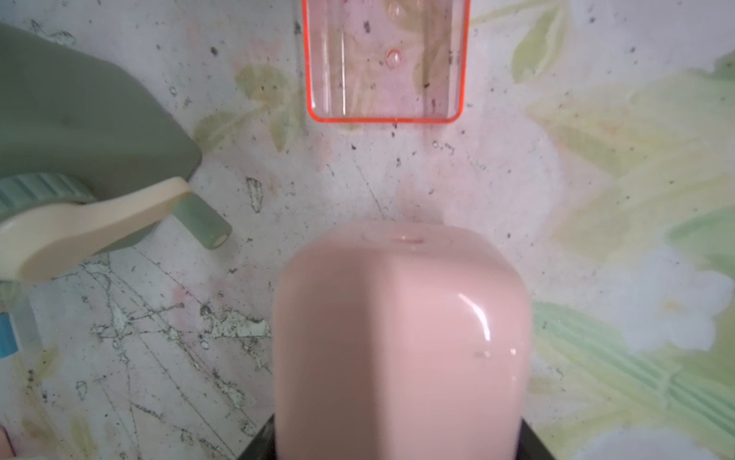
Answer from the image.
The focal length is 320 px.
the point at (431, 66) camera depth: 12 centimeters
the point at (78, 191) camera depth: 10 centimeters
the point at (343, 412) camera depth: 6 centimeters
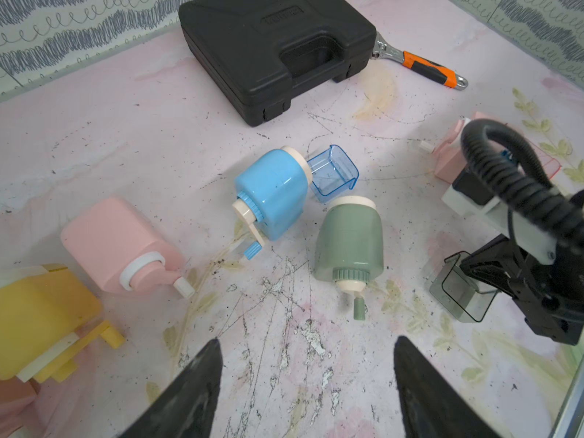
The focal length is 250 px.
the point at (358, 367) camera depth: 25 centimeters
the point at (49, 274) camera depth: 22 centimeters
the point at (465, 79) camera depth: 40 centimeters
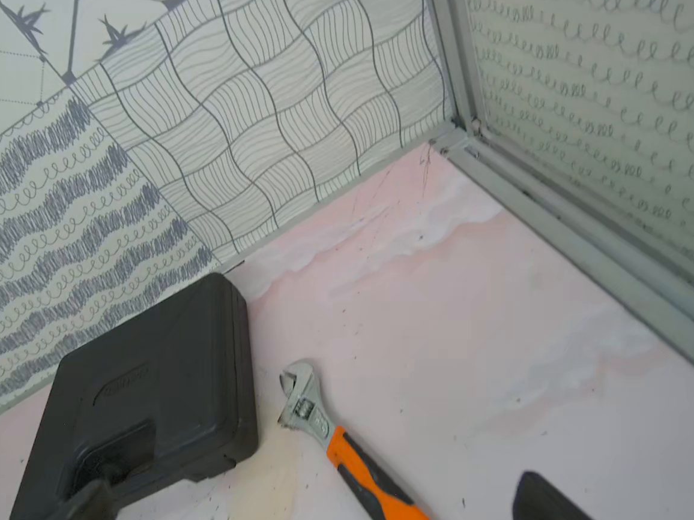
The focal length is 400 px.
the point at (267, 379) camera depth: 40 centimeters
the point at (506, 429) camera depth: 29 centimeters
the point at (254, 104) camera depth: 48 centimeters
